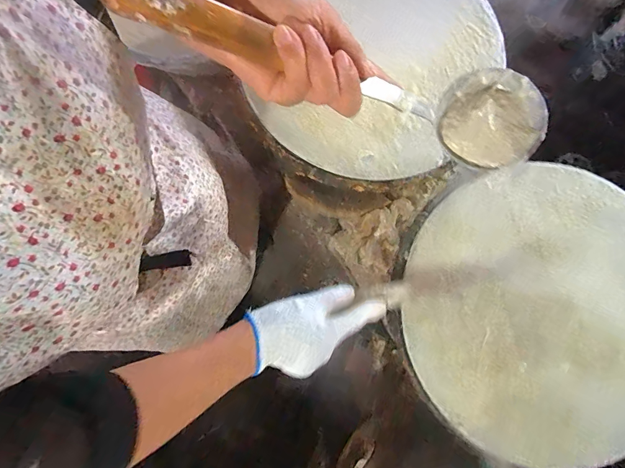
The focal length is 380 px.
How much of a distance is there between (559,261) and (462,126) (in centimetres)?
27.8

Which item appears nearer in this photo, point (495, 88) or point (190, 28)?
point (190, 28)

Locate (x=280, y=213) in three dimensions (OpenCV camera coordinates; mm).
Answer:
(-118, -82, 1448)

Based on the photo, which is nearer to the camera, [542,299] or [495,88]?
[495,88]

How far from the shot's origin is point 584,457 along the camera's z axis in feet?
1.561

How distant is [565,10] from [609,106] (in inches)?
15.95

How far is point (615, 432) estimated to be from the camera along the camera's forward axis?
1.543ft

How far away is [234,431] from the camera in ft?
4.241

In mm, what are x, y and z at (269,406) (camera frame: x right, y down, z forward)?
(-141, 573, 1313)

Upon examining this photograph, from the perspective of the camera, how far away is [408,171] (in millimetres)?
525

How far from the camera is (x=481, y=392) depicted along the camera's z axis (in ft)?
1.611

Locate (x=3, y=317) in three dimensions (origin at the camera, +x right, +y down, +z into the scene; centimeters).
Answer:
(-16.7, 4.4, 21.8)

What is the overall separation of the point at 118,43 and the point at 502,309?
0.505m

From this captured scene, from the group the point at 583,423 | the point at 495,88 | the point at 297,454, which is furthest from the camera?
the point at 297,454

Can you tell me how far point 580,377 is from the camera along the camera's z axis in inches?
18.76

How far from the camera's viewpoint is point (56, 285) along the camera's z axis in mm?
241

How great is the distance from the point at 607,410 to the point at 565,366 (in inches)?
2.78

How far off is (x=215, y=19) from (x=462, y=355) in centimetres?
47.0

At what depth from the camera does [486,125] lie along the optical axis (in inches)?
13.51

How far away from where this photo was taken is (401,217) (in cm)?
87.4

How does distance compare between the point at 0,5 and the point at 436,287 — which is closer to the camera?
the point at 0,5

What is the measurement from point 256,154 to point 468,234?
1.061 metres

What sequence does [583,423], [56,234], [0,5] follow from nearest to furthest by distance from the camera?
1. [0,5]
2. [56,234]
3. [583,423]
